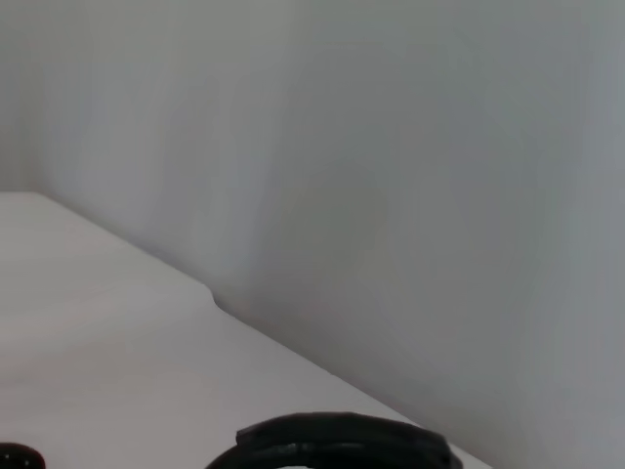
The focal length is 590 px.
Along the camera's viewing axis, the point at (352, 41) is 19.2 inches out.
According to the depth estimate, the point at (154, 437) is 15.1 inches from the camera.
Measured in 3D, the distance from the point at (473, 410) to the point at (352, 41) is 12.1 inches.
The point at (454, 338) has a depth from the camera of 17.7 inches.
